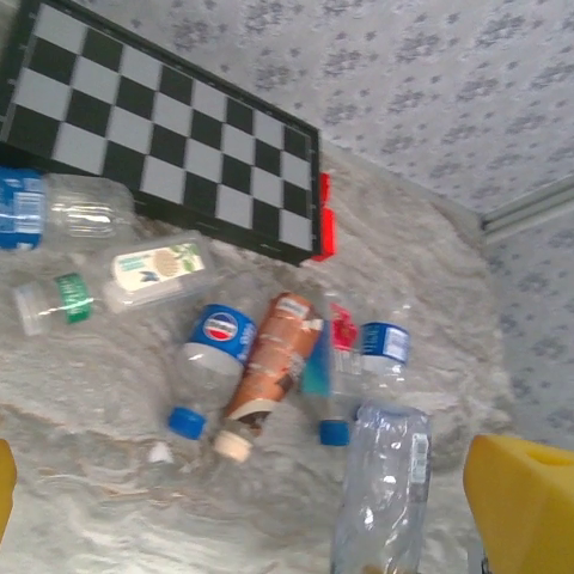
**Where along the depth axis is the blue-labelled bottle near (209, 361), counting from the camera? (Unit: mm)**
roughly 402 millimetres

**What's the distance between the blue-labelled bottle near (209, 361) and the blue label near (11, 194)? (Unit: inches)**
roughly 8.0 inches

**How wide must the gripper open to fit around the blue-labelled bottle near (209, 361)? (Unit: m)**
roughly 0.055 metres

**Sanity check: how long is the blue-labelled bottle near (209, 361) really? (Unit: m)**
roughly 0.154 metres

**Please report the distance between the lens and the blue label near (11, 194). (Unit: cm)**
roughly 33.9 centimetres

